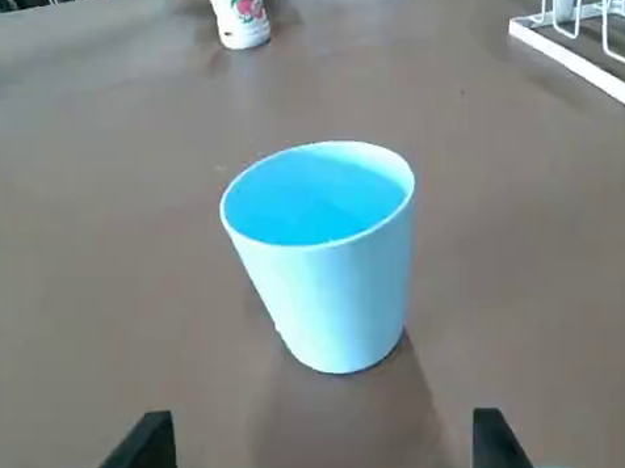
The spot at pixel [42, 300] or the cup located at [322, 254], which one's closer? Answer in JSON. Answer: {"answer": "cup located at [322, 254]"}
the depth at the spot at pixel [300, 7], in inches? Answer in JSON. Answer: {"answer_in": 31.8}
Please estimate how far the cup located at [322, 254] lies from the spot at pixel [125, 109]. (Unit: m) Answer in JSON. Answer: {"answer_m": 0.456}
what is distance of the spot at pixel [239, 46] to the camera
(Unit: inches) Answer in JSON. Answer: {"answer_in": 26.1}
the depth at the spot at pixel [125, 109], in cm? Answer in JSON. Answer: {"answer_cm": 56.0}
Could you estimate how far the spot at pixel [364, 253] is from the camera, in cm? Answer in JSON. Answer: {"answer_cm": 18.2}
